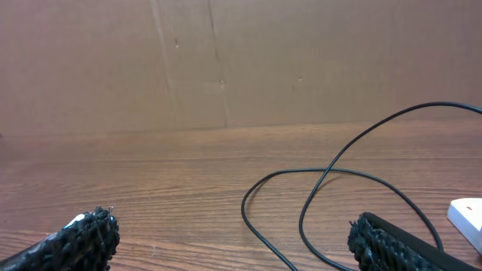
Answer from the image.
Measure the gap from the fingertips to the white power strip at (464,214). Give it in mm.
Answer: 323 millimetres.
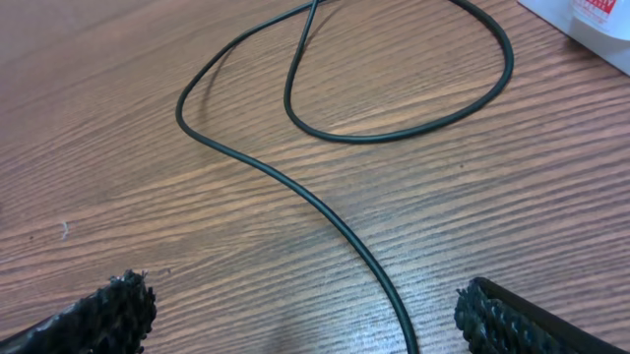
Measure the gap from the fingertips to the white power strip at (600,43). Give it in mm.
Answer: 210 millimetres.
